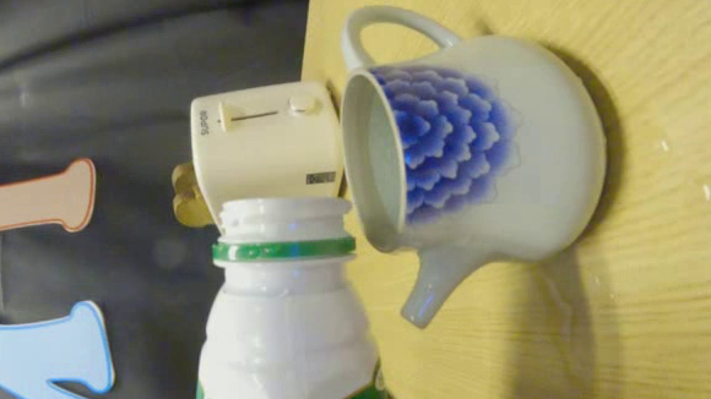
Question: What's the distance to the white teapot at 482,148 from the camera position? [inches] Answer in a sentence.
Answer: Measured from the camera, the white teapot at 482,148 is 3.8 inches away.

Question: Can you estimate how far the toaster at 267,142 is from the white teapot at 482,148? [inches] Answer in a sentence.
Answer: The real-world distance between the white teapot at 482,148 and the toaster at 267,142 is approximately 13.0 inches.

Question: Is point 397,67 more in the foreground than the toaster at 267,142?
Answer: Yes.

